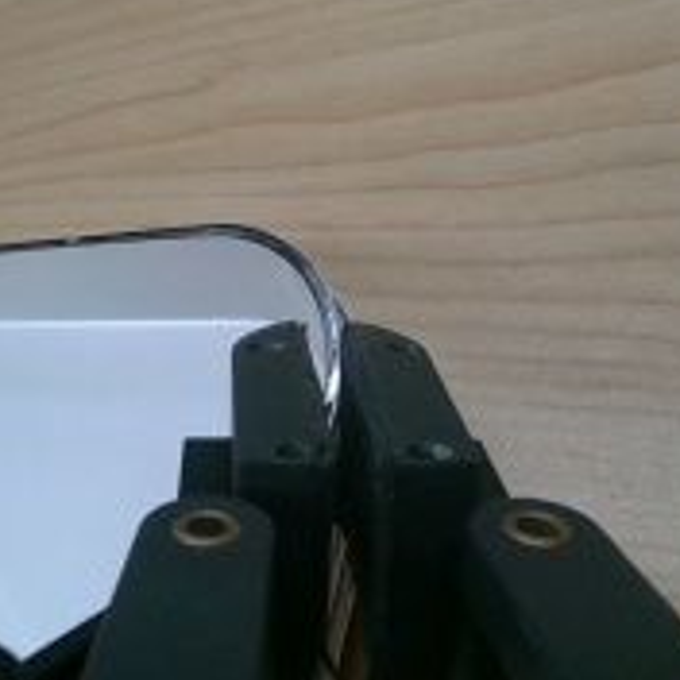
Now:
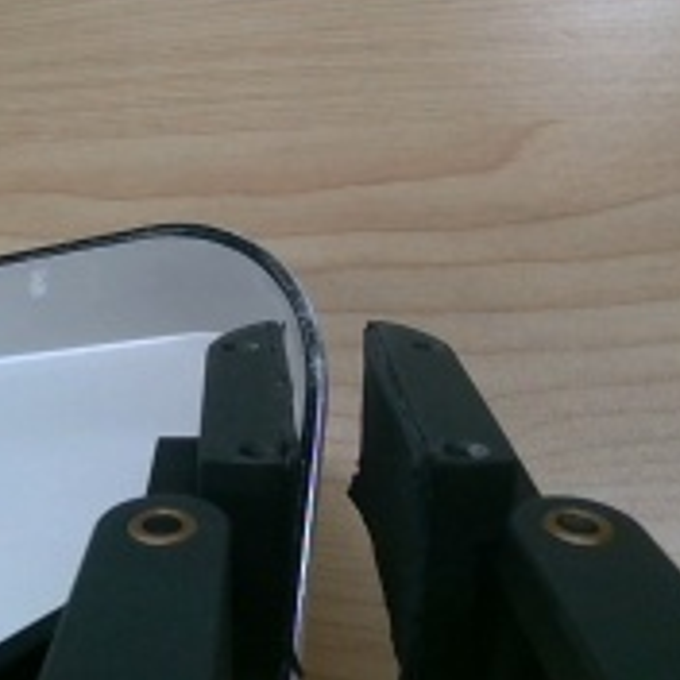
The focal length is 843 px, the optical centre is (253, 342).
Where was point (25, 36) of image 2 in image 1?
out of view
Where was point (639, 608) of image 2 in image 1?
on the gripper
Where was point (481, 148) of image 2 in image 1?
out of view
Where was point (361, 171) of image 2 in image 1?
[621, 58]
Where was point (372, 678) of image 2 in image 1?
hidden
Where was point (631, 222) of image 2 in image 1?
out of view
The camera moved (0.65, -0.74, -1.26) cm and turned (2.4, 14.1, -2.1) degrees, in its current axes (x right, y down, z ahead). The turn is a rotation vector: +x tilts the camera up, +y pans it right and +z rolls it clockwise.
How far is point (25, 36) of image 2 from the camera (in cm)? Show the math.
In image 1: out of view, so can't triangulate
Depth ≈ 24.0 cm
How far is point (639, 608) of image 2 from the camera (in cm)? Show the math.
In image 1: it moves with the camera, so can't triangulate
Depth ≈ 6.0 cm
